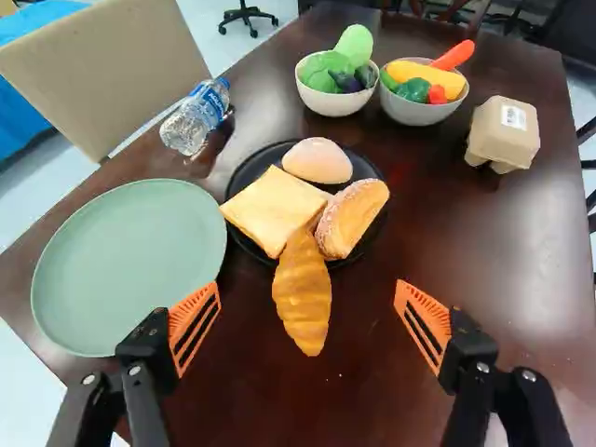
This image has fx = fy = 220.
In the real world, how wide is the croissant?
about 2.6 inches
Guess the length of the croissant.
about 5.6 inches
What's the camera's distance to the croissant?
about 9.3 inches
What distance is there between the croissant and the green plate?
about 10.2 inches
